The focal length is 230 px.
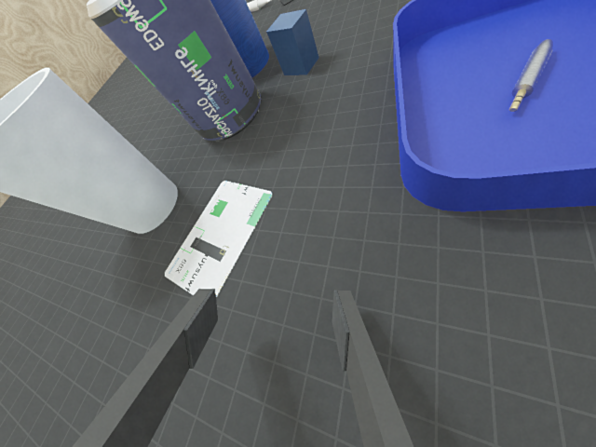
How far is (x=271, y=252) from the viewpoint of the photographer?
0.471 ft

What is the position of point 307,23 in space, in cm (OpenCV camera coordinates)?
(0.9, -17.4, 19.8)

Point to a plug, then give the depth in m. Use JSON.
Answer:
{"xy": [531, 73], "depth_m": 0.122}

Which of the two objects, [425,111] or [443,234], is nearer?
[443,234]

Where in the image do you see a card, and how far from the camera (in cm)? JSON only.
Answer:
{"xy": [218, 237], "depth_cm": 16.4}

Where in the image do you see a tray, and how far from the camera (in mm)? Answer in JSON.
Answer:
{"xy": [476, 98], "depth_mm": 137}

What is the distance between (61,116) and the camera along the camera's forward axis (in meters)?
0.126

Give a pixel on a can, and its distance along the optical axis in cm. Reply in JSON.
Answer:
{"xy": [184, 60], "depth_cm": 15.7}

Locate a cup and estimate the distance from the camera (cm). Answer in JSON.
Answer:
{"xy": [76, 158], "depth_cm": 13.4}

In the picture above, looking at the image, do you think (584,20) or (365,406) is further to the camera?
(584,20)

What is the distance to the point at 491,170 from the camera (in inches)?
4.53

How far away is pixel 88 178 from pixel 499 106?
0.249m

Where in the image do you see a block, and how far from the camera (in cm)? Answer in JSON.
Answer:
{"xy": [293, 43], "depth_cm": 19.7}

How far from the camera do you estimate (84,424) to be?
0.137 m

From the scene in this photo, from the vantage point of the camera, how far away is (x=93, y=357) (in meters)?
0.157

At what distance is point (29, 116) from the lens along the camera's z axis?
0.374 feet

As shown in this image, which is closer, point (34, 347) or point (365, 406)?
point (365, 406)

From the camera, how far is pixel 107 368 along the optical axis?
0.149 metres

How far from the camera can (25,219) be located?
306 millimetres

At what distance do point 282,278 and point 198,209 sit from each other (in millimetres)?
100

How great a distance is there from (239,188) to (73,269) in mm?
183

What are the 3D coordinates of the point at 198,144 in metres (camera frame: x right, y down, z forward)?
(-0.101, -0.080, 0.232)

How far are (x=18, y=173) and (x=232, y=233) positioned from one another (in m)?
0.115
